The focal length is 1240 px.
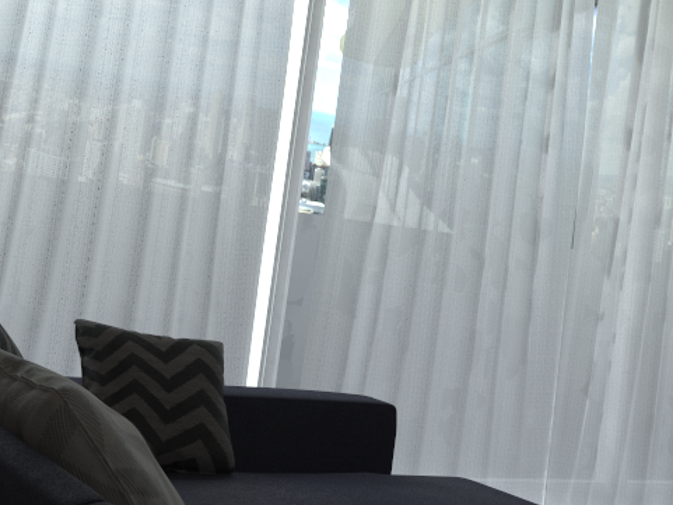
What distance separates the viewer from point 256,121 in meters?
4.12

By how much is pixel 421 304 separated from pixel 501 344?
0.40 m

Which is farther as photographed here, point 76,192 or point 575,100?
point 575,100

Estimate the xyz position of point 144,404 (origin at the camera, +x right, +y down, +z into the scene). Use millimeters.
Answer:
(-472, 372, 3125)

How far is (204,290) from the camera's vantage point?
4031 millimetres

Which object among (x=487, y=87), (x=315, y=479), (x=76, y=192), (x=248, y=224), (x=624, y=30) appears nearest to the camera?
(x=315, y=479)

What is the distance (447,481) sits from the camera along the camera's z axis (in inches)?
143

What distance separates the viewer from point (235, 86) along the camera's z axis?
4101mm

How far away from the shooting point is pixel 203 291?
159 inches

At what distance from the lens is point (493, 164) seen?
4.50 meters

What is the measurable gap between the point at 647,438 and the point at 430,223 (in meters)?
1.36

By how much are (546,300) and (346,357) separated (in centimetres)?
92

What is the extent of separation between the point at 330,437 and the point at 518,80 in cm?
170

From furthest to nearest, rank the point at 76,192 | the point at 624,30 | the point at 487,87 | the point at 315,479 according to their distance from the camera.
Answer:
1. the point at 624,30
2. the point at 487,87
3. the point at 76,192
4. the point at 315,479

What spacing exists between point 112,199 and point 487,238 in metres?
1.39

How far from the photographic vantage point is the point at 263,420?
11.4 feet

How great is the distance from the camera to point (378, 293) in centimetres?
432

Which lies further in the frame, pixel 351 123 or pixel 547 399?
pixel 547 399

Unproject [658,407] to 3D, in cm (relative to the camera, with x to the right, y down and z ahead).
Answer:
(132, 63, 510)

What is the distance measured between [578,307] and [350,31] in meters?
1.47

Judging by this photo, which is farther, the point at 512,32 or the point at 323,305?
the point at 512,32

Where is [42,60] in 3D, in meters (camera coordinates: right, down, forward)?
(-0.89, -0.58, 3.73)

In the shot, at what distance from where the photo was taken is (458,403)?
451cm
